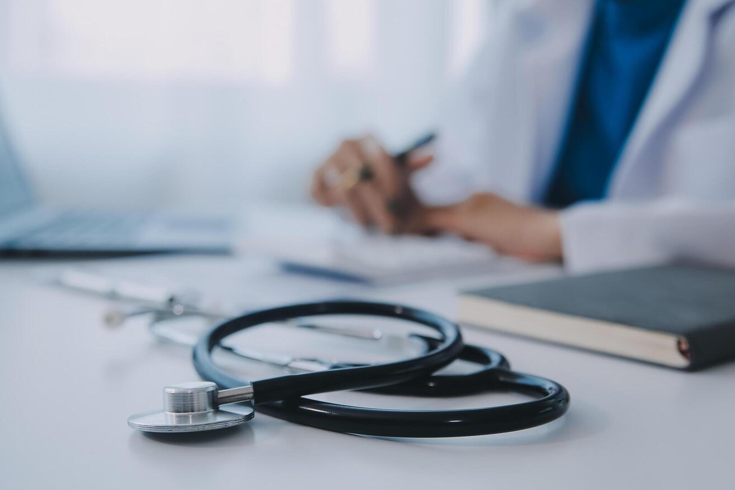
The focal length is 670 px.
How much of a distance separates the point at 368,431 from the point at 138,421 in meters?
0.08

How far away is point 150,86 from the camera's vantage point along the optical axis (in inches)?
52.8

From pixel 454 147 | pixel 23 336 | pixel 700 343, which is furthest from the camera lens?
pixel 454 147

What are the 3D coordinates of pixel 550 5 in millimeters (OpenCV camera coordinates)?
(284, -370, 1038)

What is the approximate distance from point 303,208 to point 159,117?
13.7 inches

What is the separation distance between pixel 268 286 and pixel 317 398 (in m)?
0.28

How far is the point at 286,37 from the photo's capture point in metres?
1.47

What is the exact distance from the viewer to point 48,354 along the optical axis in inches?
13.8

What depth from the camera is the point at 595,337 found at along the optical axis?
0.35m

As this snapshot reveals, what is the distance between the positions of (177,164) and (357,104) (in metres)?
0.46

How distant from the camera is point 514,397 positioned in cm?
28

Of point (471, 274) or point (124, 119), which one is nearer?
point (471, 274)

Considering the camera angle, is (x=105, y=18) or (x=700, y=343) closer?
(x=700, y=343)

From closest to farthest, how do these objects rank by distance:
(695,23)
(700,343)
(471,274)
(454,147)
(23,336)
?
(700,343), (23,336), (471,274), (695,23), (454,147)

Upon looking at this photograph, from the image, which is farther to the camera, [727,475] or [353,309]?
[353,309]

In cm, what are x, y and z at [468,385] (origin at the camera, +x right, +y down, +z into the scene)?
(4, 6, 27)

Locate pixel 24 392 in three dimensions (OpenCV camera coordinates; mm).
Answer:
(-147, 63, 287)

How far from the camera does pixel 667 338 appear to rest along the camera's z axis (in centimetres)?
32

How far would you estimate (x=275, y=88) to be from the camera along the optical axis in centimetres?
149

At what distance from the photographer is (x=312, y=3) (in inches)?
58.4

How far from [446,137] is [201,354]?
87 cm

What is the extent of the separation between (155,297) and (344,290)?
6.2 inches

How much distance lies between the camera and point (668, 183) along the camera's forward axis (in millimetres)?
873
